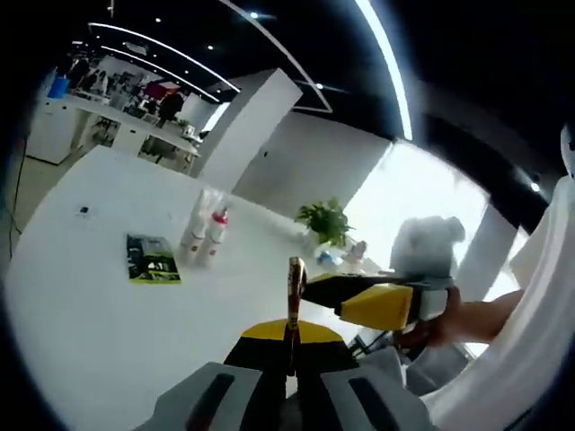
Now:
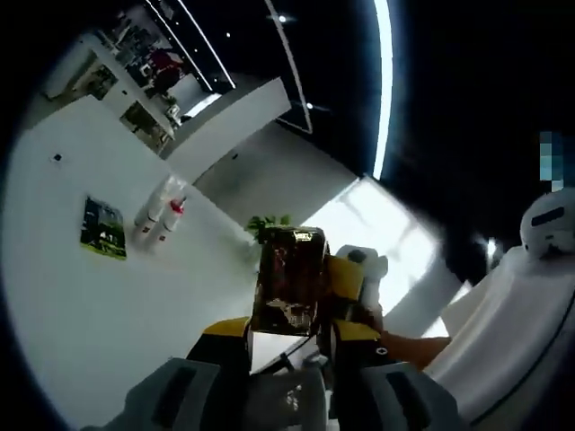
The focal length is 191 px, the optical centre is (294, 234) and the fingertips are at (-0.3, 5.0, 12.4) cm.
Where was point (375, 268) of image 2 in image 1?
[445, 235]
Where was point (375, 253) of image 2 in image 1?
[441, 219]
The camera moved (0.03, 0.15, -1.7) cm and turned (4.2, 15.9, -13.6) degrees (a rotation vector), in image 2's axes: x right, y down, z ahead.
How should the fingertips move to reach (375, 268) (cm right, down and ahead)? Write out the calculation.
Match in image 1: (445, 235)
Lens distortion: too large to triangulate
Depth by eye: about 23.3 cm
Right of the camera: about 10.7 cm
Down from the camera: about 4.5 cm
Offset = (right, down, depth) - fingertips = (10.7, 4.5, 23.3) - (-0.3, 5.0, 12.4) = (11.0, -0.5, 10.9) cm
Between the fingers? no
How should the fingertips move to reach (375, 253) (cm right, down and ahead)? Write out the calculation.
Match in image 1: (441, 219)
Lens distortion: too large to triangulate
Depth by eye: about 24.3 cm
Right of the camera: about 11.2 cm
Down from the camera: about 2.6 cm
Offset = (right, down, depth) - fingertips = (11.2, 2.6, 24.3) - (-0.3, 5.0, 12.4) = (11.5, -2.4, 11.9) cm
Between the fingers? no
